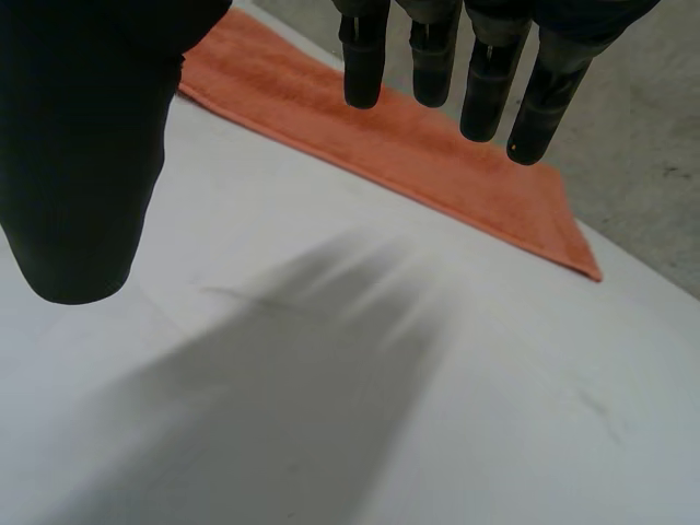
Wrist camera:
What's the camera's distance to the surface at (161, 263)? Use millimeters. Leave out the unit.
198

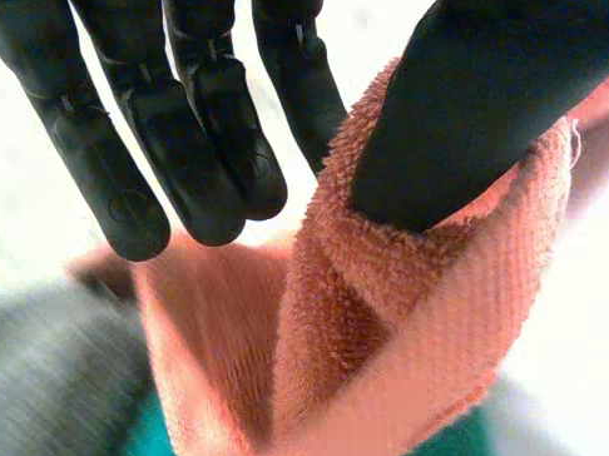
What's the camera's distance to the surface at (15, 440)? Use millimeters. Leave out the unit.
132

